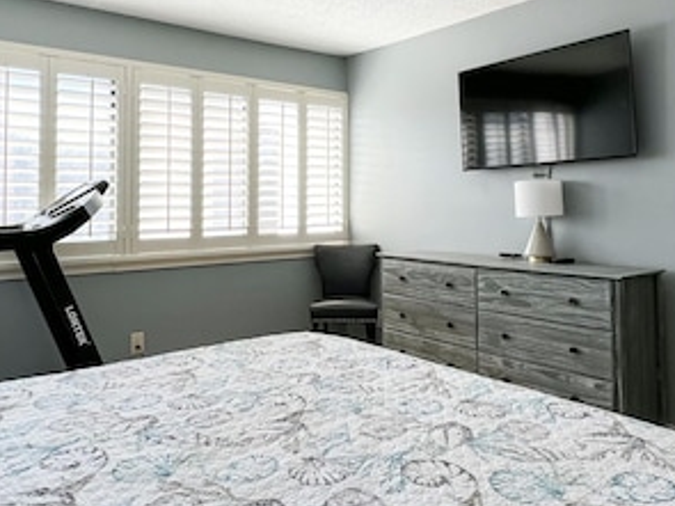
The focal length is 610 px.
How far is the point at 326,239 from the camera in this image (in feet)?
16.1

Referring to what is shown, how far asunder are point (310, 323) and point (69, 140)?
2.08 m

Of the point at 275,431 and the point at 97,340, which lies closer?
the point at 275,431

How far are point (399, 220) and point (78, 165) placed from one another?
2248 mm

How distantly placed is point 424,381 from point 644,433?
62 cm

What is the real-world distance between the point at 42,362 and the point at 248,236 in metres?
1.53

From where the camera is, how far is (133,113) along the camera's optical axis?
3844mm

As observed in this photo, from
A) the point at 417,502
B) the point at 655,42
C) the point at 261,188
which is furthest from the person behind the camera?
the point at 261,188

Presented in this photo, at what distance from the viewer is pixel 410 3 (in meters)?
3.61

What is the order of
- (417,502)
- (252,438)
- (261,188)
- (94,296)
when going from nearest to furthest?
(417,502)
(252,438)
(94,296)
(261,188)

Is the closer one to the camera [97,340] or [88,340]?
[88,340]

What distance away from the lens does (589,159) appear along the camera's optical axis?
3.32m

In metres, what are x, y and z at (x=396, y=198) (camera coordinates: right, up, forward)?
(0.45, 0.44, 4.60)

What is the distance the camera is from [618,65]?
10.1 feet

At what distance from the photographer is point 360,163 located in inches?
192

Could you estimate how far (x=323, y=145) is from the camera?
4.84 m

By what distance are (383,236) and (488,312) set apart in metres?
1.54

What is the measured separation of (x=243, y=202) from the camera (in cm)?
442

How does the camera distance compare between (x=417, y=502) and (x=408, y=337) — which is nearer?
(x=417, y=502)

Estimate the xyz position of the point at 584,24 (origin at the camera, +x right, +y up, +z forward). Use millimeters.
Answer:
(1401, 1309, 3315)

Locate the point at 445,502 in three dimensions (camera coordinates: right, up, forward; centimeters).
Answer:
(19, -44, 115)

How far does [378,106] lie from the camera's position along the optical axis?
4679mm

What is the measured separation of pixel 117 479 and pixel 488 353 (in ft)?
8.03
